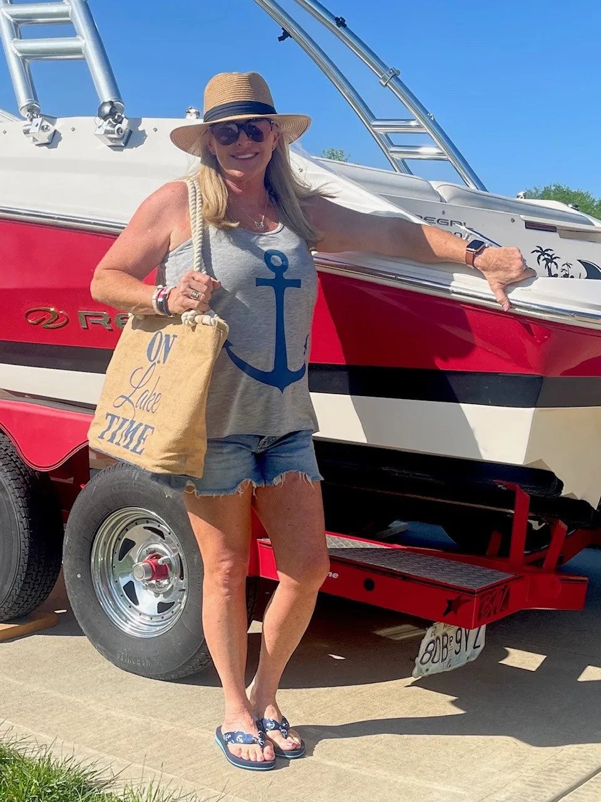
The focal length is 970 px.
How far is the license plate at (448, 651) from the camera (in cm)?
330.7
